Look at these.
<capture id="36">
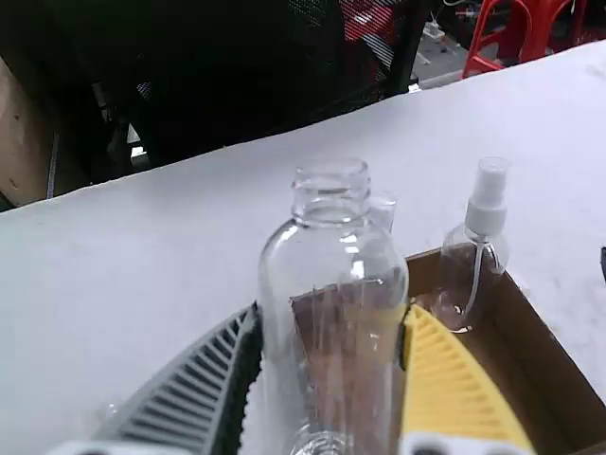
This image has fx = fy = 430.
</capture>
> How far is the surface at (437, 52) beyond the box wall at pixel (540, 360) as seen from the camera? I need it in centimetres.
148.9 cm
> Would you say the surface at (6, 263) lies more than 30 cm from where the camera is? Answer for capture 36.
yep
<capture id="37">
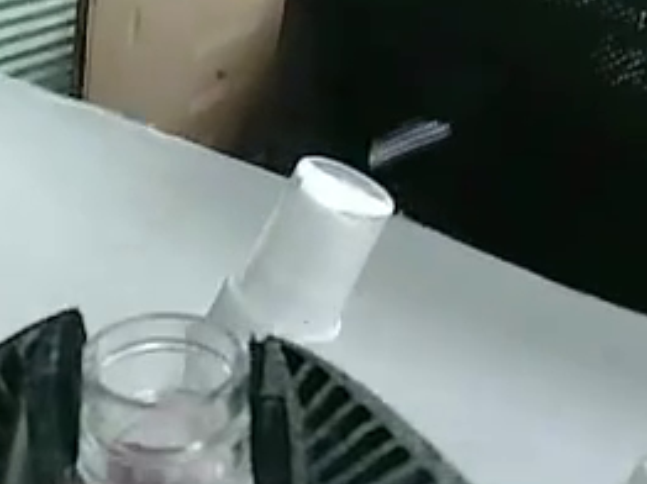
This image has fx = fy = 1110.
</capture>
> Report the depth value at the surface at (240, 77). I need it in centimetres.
148.1 cm
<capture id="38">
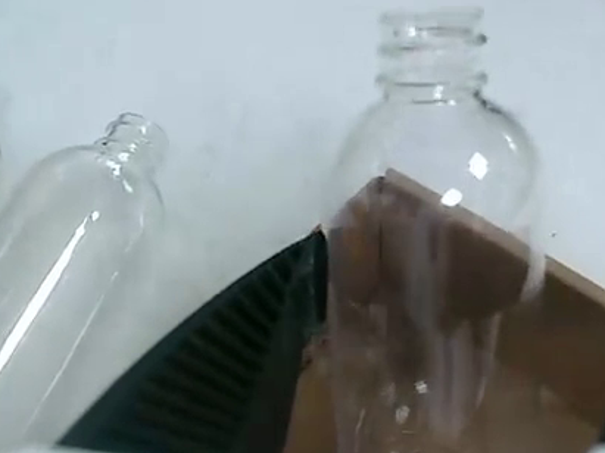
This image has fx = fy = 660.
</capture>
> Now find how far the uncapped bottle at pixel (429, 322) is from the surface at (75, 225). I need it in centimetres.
13.0 cm
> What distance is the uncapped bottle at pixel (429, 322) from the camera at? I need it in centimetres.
14.8 cm
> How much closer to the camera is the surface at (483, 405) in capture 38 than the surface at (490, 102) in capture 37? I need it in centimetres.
41.8 cm
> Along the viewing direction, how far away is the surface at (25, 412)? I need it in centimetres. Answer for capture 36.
33.3 cm
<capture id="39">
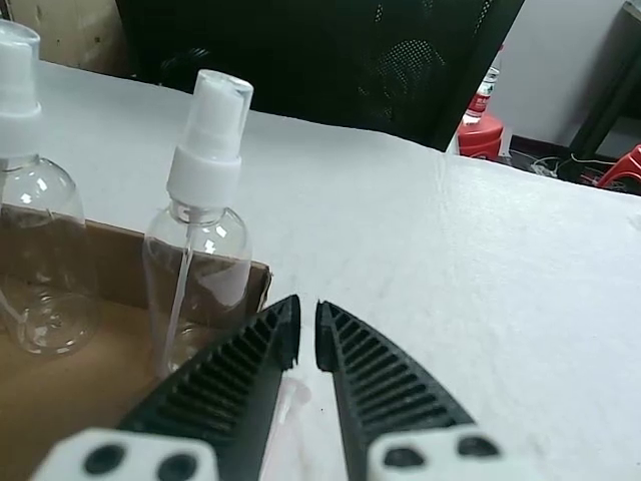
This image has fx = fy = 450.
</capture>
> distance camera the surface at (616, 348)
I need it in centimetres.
29.5 cm
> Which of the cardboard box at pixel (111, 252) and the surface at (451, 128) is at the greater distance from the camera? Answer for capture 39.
the surface at (451, 128)
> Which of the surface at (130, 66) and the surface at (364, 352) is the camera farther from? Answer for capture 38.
the surface at (130, 66)
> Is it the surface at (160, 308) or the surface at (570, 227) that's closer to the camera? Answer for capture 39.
the surface at (160, 308)
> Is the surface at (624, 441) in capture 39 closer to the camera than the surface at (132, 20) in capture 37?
yep
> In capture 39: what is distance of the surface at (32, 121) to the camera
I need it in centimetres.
15.4 cm
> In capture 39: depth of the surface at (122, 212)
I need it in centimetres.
30.5 cm
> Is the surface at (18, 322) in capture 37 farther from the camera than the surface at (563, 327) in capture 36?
yep
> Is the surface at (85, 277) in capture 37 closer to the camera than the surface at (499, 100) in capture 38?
nope
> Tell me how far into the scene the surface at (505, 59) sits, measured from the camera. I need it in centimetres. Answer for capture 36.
150.8 cm
